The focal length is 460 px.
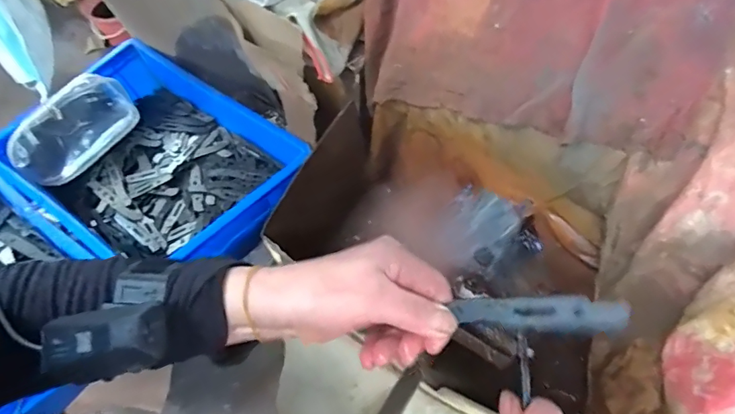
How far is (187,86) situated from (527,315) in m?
0.718

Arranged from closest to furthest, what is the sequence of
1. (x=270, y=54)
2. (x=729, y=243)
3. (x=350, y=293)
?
(x=350, y=293), (x=729, y=243), (x=270, y=54)

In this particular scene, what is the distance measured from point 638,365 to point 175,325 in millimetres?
490

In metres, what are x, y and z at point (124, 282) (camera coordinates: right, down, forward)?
(-0.157, 0.048, 0.303)

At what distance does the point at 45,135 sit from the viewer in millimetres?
717

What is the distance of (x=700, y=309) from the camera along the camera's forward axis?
44.9cm

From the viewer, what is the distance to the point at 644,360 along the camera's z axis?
514 mm

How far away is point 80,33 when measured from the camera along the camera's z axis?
5.946ft

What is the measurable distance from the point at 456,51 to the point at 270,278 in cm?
31.4

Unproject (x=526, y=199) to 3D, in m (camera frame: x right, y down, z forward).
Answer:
(0.192, -0.010, 0.551)

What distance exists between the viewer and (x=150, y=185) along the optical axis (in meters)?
0.748

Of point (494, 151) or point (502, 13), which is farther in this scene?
point (494, 151)

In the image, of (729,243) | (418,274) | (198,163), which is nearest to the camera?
(418,274)

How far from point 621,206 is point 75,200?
793 millimetres

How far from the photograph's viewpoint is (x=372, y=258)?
0.287 metres

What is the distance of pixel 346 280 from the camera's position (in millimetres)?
277

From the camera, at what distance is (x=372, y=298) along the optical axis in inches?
10.77

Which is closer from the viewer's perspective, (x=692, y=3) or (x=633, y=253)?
(x=692, y=3)

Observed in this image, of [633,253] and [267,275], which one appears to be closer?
[267,275]

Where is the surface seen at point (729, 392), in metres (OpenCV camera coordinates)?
(0.329, 0.168, 0.420)

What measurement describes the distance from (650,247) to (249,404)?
1.020 meters

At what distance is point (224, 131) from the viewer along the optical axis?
2.585 feet

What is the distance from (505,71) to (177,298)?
1.182 feet
